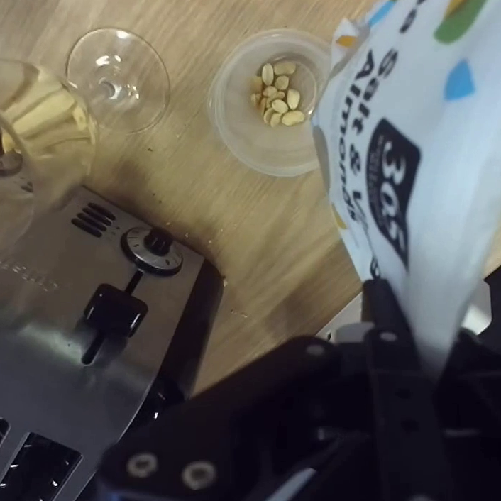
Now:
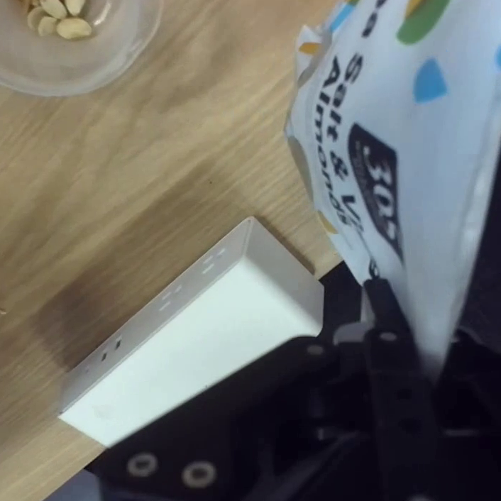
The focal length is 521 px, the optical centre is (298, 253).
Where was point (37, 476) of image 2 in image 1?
hidden
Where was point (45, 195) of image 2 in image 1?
[273, 232]
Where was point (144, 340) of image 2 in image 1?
hidden
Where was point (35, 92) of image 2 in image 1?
[282, 174]
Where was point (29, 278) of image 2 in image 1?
[262, 291]
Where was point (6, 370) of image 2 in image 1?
[247, 357]
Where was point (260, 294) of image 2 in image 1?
hidden
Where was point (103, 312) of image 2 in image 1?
[313, 313]
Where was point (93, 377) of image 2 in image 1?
hidden
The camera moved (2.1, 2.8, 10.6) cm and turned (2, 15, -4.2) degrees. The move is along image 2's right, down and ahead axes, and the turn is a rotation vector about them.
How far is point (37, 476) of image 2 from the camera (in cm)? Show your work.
Same point in image 1: hidden, so can't triangulate
Depth by eye ≈ 43.5 cm
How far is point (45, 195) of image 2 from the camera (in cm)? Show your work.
Same point in image 1: (273, 232)
Lens distortion: small
With the camera's turn undone = (273, 232) rotated by (-2, -15, 4.2) degrees = (132, 243)
Parallax in x = 132 - 45 = 87 px
Pixels from centre = 132 - 298 = -166 px
Depth = (focal length * move right - pixels from centre * move ahead) / parallax = (521 * 2.1 - (-166) * 10.6) / 87 = (1094.1 - (-1759.6)) / 87 = 2853.7 / 87 = 32.8 cm
